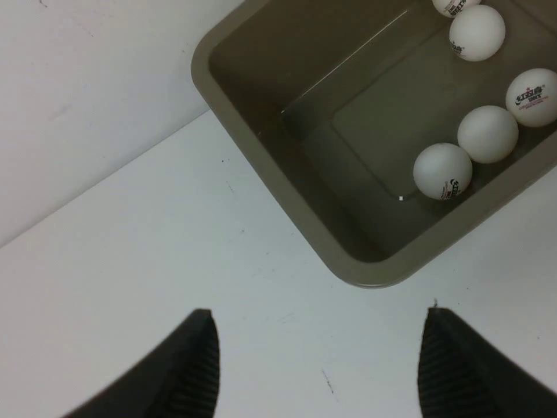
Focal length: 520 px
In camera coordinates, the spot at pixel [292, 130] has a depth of four hundred twenty-nine millimetres.
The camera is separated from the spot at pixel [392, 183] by three hundred eighty-seven millimetres.
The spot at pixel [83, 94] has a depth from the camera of three hundred eighty-six millimetres.
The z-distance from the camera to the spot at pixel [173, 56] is three hundred ninety-five millimetres.
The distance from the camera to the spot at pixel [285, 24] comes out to three hundred seventy-two millimetres.
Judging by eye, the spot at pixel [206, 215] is four hundred thirty-four millimetres from the camera.
